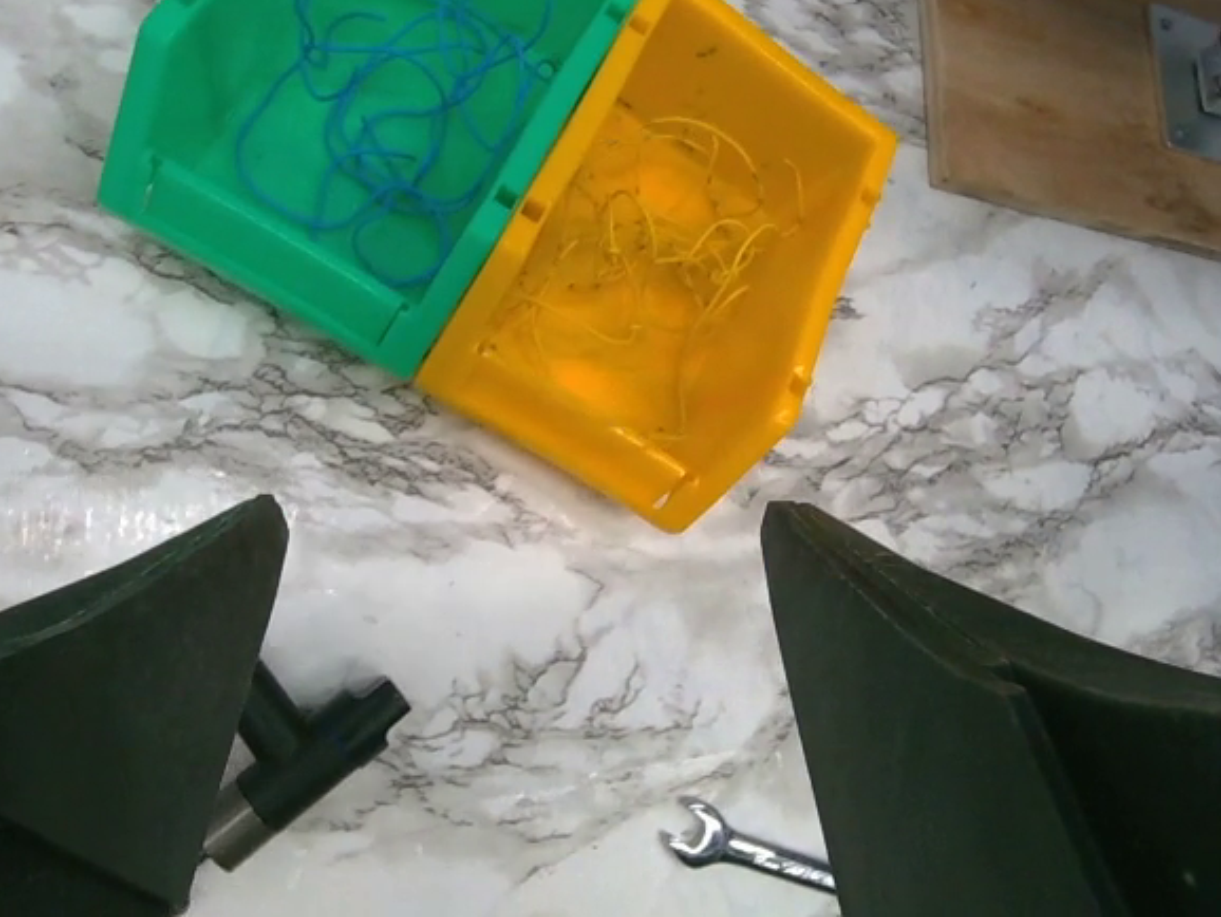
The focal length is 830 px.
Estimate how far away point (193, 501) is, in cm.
29.4
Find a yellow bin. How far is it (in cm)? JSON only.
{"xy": [634, 334], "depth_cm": 36.3}
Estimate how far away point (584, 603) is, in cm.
33.6
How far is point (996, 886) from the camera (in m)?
0.074
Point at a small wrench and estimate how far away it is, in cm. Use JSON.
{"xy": [719, 841], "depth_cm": 33.4}
